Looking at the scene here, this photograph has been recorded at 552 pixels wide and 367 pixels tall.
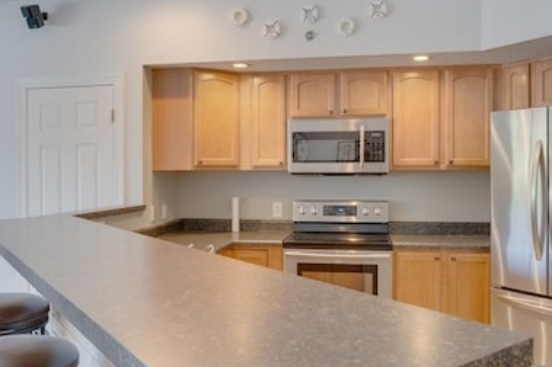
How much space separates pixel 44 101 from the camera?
380 centimetres

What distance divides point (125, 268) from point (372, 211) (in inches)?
122

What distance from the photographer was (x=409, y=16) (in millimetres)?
3364

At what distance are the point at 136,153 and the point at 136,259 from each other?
2394mm

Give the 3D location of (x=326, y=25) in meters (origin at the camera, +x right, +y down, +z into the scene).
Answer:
(0.36, -1.13, 3.47)

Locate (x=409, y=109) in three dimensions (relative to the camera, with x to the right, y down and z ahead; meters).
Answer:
(1.05, -0.58, 3.83)

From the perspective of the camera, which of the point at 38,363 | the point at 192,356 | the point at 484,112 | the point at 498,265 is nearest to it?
the point at 192,356

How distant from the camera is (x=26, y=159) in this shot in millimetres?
3834

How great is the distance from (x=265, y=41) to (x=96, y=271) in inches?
104

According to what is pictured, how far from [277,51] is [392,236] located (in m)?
1.74

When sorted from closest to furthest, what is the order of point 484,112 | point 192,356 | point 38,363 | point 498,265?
1. point 192,356
2. point 38,363
3. point 498,265
4. point 484,112

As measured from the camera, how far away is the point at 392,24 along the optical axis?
3388 mm

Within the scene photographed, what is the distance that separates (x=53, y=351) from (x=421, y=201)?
3.34 meters

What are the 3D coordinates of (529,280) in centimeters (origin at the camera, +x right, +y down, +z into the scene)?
(152, 58, 297)

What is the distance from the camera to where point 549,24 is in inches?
115

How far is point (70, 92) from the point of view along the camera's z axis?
3772 mm

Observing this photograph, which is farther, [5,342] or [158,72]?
[158,72]

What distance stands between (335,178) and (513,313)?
176 cm

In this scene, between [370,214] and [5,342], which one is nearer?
[5,342]

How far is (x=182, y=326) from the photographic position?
82 cm

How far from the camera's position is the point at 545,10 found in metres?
2.95

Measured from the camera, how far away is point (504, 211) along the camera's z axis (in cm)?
309

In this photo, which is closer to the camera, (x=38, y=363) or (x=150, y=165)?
(x=38, y=363)
